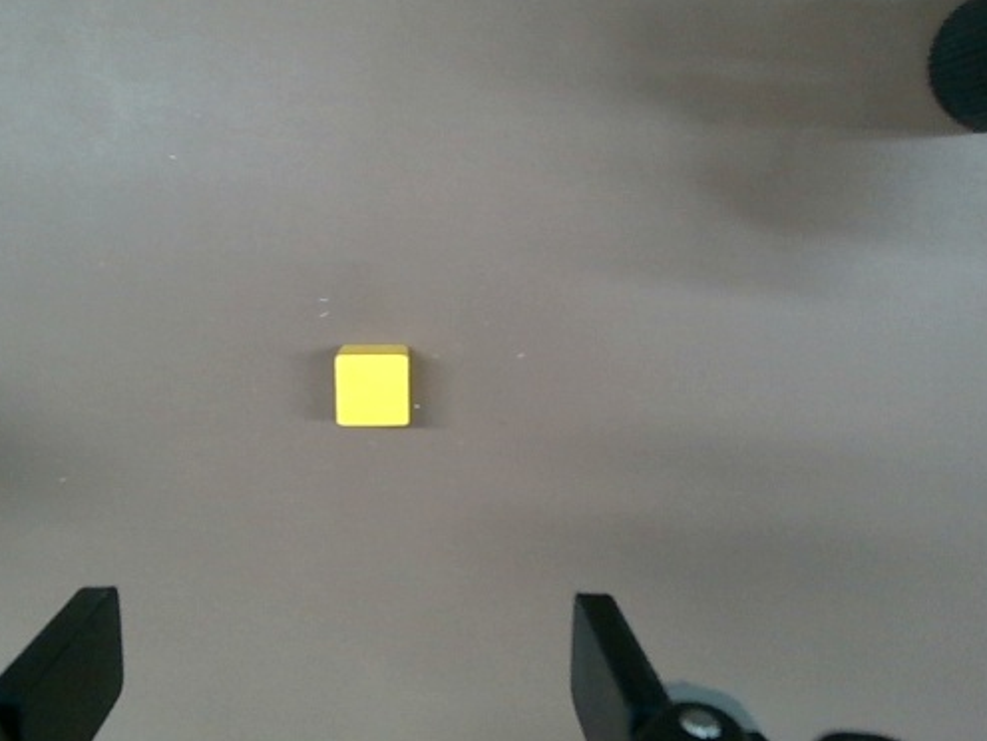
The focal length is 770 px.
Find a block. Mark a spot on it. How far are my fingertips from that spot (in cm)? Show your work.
Where the fingertips would meet: pixel (354, 612), depth ≈ 16.4 cm
Block: pixel (375, 387), depth ≈ 53.0 cm
Ahead = object depth - fingertip depth = 53.0 - 16.4 = 36.6 cm
Right of the fingertips ≈ -1.0 cm
Down from the fingertips ≈ -2.2 cm
Distance = √(ahead² + right² + down²) = √(36.6² + (-1.0)² + (-2.2)²) = 36.7 cm
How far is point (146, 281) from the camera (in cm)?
57.2
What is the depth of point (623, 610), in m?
0.591
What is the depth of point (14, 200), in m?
0.567
